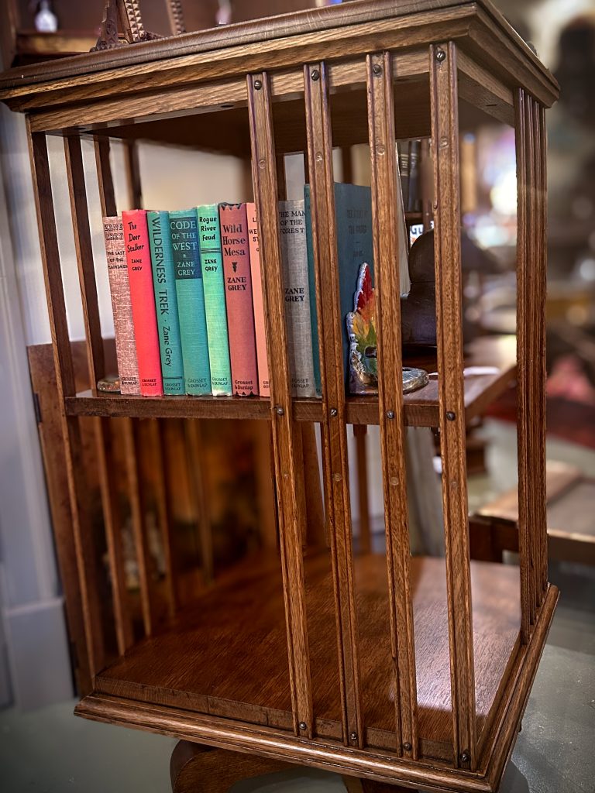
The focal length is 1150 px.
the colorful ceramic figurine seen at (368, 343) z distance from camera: 115.6 cm
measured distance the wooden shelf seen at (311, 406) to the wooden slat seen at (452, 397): 14.7 cm
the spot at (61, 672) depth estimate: 166.9 cm
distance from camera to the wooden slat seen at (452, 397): 107.4 cm
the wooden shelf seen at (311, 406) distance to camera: 114.4 cm
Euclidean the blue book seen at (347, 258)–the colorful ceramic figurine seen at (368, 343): 8.8 cm
